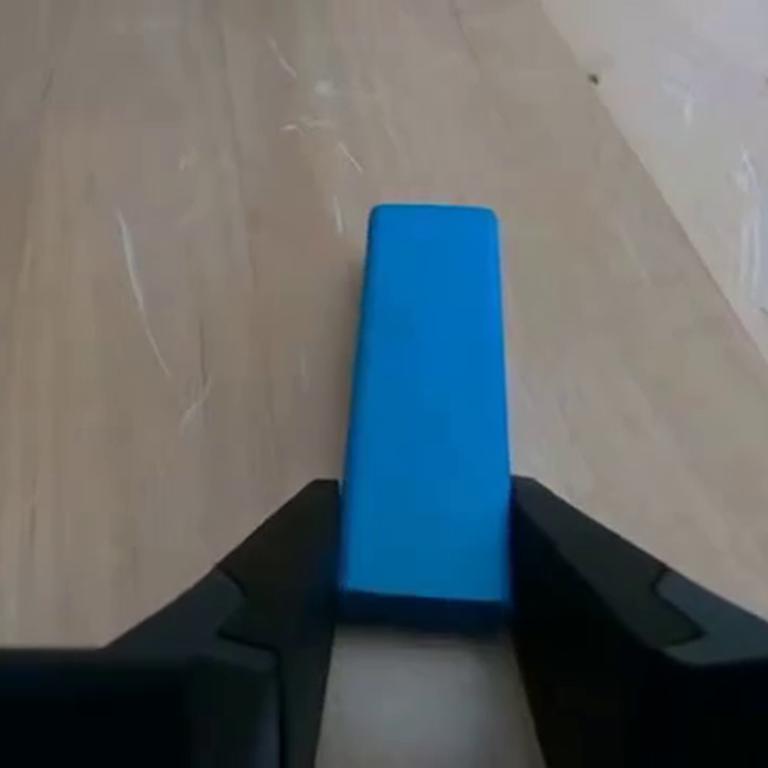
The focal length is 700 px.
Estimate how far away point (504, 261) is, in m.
0.133
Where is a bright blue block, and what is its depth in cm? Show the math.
Position in the image: (425, 472)
Endpoints: (353, 401), (505, 405)
Size in pixels = √((505 - 353)² + (405 - 401)²) = 152 px
Real size ≈ 2.3 cm
Distance from the camera = focal length · real size / size in pixels = 700 · 2.3 / 152 = 10.6 cm
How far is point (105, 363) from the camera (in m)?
0.118
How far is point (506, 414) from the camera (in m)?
0.104
